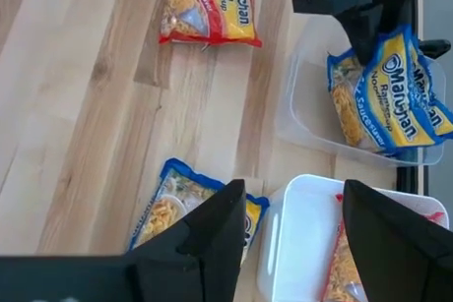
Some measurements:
What's the vertical misalignment between the gripper heading and the white bin at <302, 221>, seen in the wrist cam? Answer: To bring the jaws onto the white bin at <302, 221> vertically in the wrist view, the gripper should travel 6.7 in down.
What is the two-direction offset between the gripper axis and the round logo at <392, 64>? Answer: In the wrist camera view, aligning the jaws with the round logo at <392, 64> takes a move of 5.3 in right and 0.4 in up.
left or right to line up w/ the white bin at <302, 221>? Answer: The side of the gripper that the white bin at <302, 221> is on is the right.
Shift the hand to face the packet at <208, 6>: how much over and up or down? Answer: Pointing the fingers straight at the packet at <208, 6> calls for a shift of 3.0 in left and 2.9 in up.
With 4 in more along my pointing direction, would I still be short of the white bin at <302, 221>? Yes or no? Answer: Yes.
How far must the end effector move forward until its tips are level with the round logo at <392, 64>? Answer: The forward distance from the fingertips along the gripper's axis to the round logo at <392, 64> is 10.7 in.
